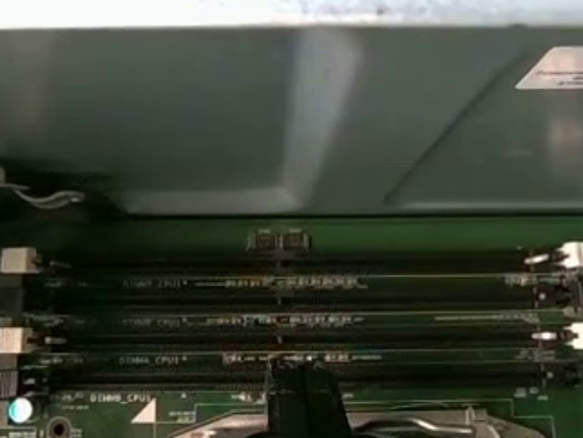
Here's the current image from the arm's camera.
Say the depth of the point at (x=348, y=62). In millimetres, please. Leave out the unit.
98

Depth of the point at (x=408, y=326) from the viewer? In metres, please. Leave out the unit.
0.203

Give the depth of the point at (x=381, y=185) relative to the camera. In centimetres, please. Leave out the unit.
17.3

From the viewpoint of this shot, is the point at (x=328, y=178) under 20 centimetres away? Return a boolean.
True

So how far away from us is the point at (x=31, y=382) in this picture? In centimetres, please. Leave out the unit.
18.4

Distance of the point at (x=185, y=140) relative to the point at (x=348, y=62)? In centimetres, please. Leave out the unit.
6.0

